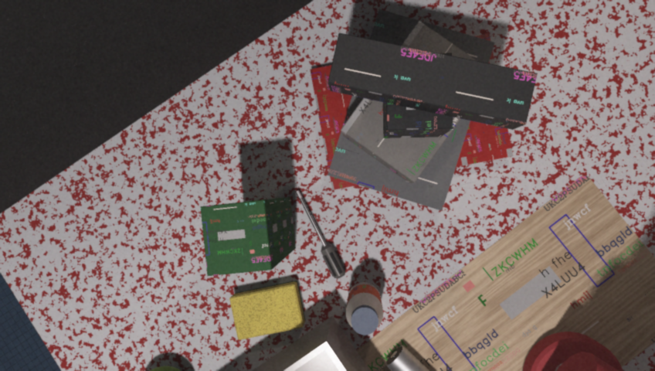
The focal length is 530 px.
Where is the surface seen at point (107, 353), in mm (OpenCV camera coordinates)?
(-298, 228, 724)

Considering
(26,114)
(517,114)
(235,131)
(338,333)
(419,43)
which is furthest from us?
(235,131)

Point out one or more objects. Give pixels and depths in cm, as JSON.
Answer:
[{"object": "sponge", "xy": [267, 310], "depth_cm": 68.0}, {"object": "box", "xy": [247, 235], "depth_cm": 52.0}, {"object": "screwdriver", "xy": [327, 250], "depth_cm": 68.8}, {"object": "bottle", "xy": [364, 308], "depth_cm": 58.3}]

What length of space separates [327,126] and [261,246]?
226 mm

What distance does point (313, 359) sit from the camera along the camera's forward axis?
70.3 centimetres

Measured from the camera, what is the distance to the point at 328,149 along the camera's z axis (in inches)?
27.08

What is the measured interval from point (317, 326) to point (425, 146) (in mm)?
282

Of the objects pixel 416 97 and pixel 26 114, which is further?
pixel 26 114

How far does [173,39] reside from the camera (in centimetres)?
57.4

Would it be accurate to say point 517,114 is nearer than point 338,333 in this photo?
Yes

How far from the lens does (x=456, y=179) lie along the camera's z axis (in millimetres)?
696

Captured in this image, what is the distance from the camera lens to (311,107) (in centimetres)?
70.9

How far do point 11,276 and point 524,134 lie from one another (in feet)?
2.349

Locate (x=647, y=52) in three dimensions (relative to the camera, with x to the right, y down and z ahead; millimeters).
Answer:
(409, -169, 682)

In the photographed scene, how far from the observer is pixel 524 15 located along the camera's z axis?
0.692m

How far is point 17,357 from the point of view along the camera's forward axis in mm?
1427

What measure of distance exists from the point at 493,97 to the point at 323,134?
0.876ft

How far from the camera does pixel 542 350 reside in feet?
2.156
